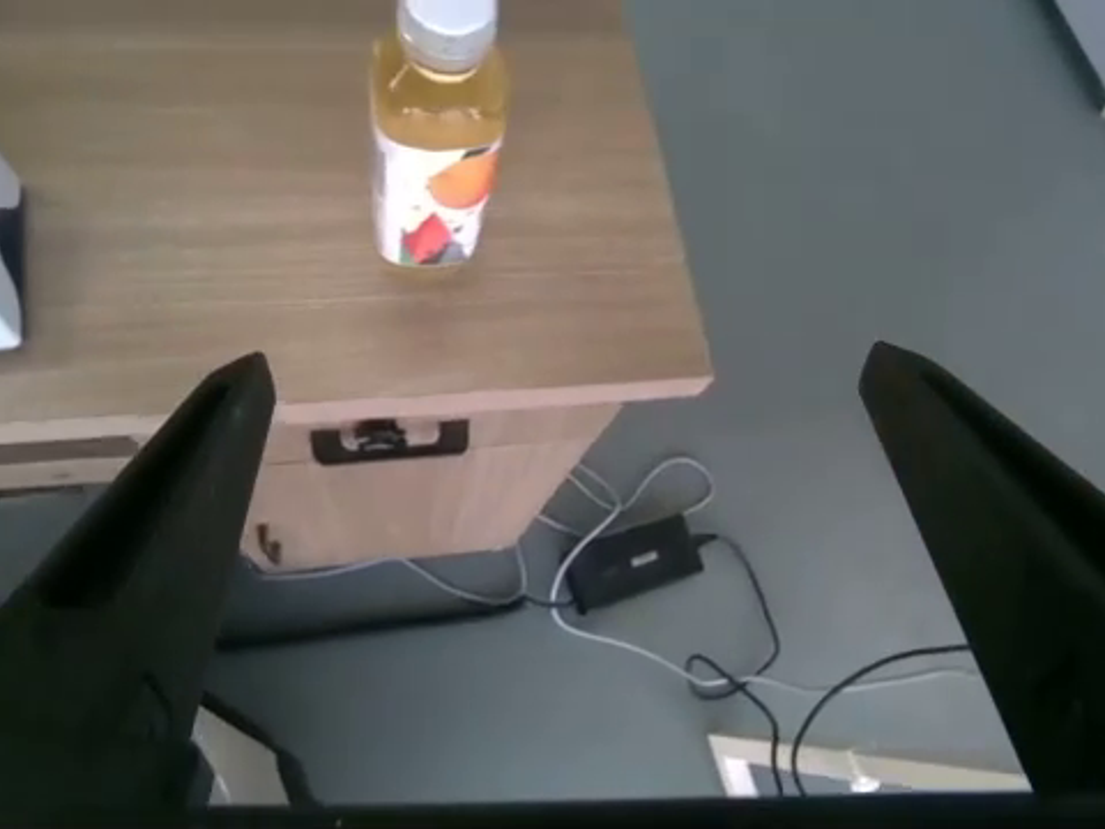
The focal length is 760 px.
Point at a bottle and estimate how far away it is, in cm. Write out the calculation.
Position in the image: (438, 79)
Endpoints: (376, 133), (503, 133)
Span in pixels = 503 − 376 = 127 px
Actual span ≈ 5.6 cm
Distance from the camera = focal length × actual span / span in pixels = 760 × 5.6 / 127 = 33.5 cm
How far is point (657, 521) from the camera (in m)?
1.11
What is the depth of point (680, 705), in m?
1.07
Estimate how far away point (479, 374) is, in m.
0.43
